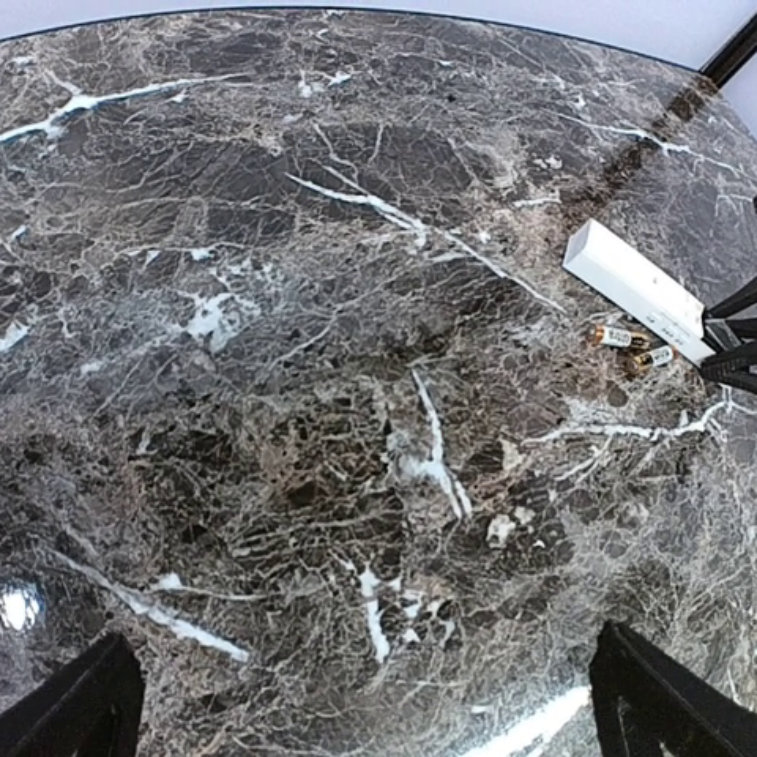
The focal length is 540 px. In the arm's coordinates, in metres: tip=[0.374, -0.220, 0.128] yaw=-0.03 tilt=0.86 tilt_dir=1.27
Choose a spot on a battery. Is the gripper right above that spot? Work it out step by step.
Battery: at (601, 335)
Spot straight below the gripper: (278, 631)
Error right in the picture ≈ 0.173 m
Error up in the picture ≈ 0.147 m
Picture right, in the arm's axes = (cos(yaw), sin(yaw)) = (cos(-0.03), sin(-0.03)) = (1.000, -0.030)
Picture up, in the arm's axes = (-sin(yaw), cos(yaw)) = (0.030, 1.000)
Move = error right × picture right + error up × picture up = 0.173 × (1.000, -0.030) + 0.147 × (0.030, 1.000) = (0.177, 0.142) m
New position = tip + move = (0.374, -0.220) + (0.177, 0.142) = (0.551, -0.078) m
Length of the move = √(0.177² + 0.142²) = 0.227 m
Lined up (within 0.02 m)? 0.227 ≥ 0.02, so no
